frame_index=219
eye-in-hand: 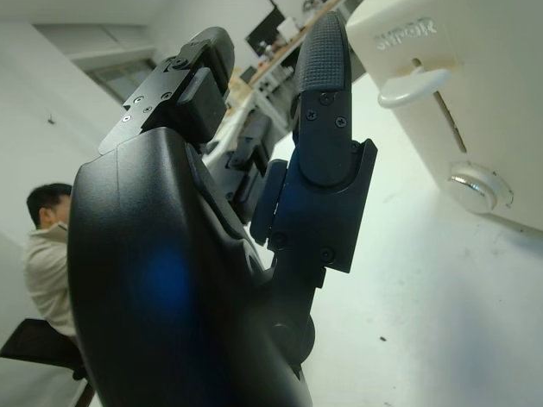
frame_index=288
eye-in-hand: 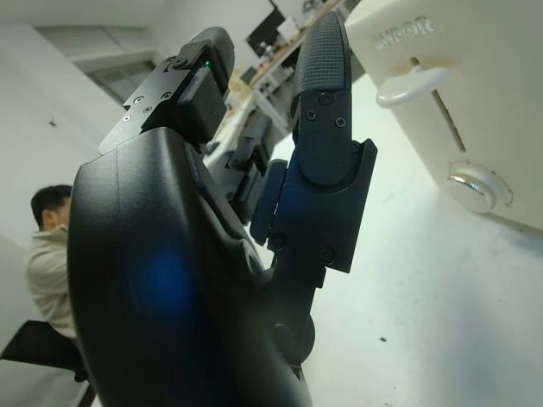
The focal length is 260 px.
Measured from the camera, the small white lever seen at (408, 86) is 11 cm away.
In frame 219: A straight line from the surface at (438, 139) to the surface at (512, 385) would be 13 cm long.
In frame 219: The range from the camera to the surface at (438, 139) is 15 cm.
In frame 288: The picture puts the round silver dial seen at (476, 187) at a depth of 14 cm.
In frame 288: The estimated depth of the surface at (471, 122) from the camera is 12 cm.
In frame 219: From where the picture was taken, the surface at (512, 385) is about 12 cm away.
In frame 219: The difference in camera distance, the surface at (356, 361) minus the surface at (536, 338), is 6 cm.
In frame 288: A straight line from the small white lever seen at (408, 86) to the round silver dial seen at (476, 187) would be 7 cm long.
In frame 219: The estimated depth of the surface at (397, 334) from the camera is 17 cm.
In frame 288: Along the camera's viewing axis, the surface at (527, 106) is 9 cm out.
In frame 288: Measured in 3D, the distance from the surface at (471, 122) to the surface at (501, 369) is 12 cm.
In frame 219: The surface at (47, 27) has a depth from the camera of 233 cm.
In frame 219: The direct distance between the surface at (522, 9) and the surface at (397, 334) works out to 17 cm.
